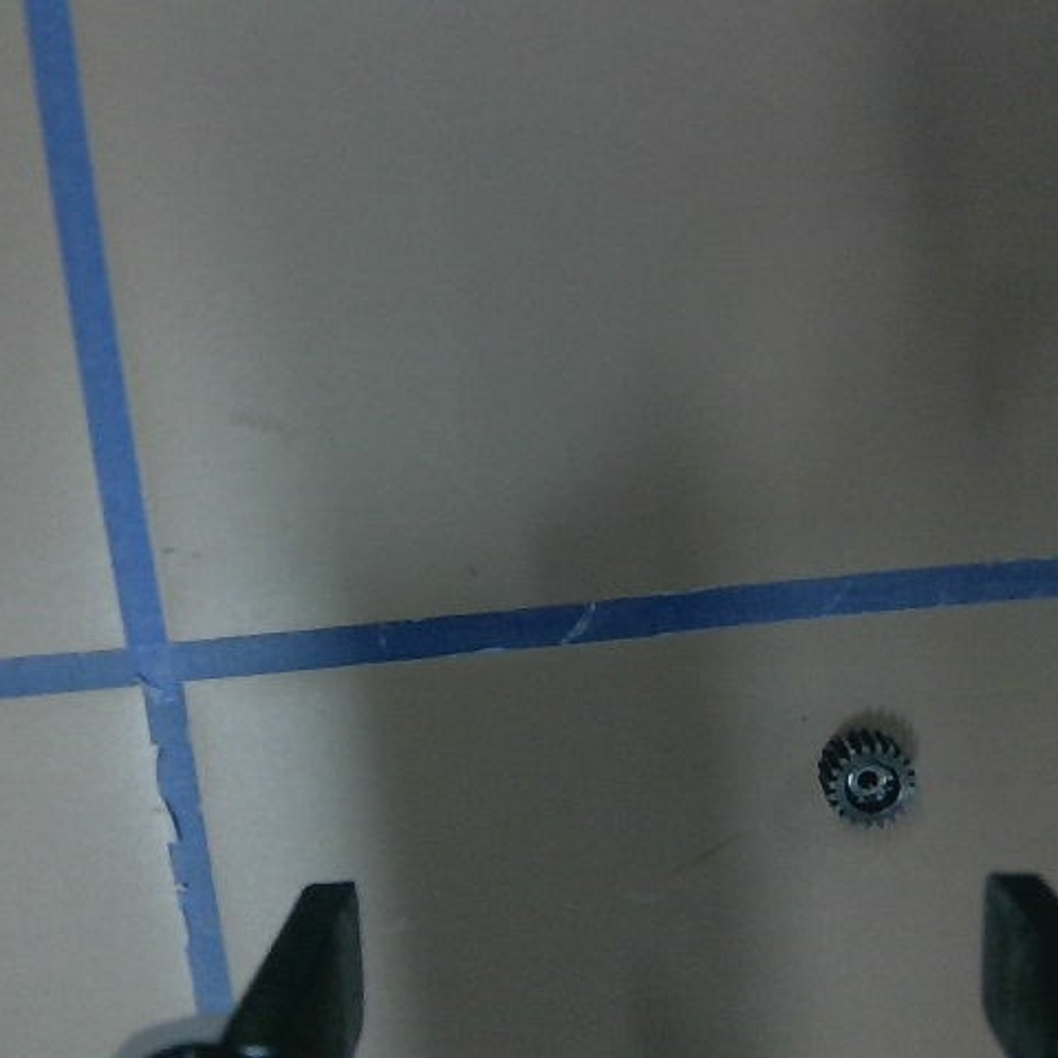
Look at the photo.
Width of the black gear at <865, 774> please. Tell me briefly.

Looks like 0.022 m.

